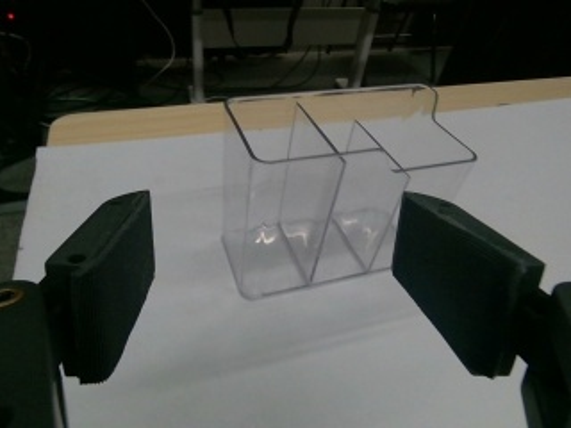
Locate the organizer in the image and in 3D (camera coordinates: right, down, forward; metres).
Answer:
(336, 200), at (0.026, -0.007, 0.202)

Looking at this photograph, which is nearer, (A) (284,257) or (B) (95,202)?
(A) (284,257)

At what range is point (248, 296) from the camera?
0.234 m

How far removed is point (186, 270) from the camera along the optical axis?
243 millimetres

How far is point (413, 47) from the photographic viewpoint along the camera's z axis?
8.071 feet

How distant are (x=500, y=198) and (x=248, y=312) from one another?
0.789ft

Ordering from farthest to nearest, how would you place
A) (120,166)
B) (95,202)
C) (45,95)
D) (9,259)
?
(45,95)
(9,259)
(120,166)
(95,202)

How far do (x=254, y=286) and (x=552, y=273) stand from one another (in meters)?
0.208

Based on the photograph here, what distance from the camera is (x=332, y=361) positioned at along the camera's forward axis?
0.213m

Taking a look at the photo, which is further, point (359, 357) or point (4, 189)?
point (4, 189)

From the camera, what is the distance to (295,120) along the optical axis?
0.747 ft

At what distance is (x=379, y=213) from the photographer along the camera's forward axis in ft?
0.721

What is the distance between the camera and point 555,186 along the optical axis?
1.189ft

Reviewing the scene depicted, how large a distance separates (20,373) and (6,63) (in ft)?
4.609

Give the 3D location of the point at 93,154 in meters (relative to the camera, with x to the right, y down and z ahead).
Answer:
(-0.165, -0.051, 0.319)

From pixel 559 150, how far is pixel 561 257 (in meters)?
0.166

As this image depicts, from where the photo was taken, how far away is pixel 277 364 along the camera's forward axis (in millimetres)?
206

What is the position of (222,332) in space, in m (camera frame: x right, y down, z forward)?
(-0.036, 0.067, 0.215)
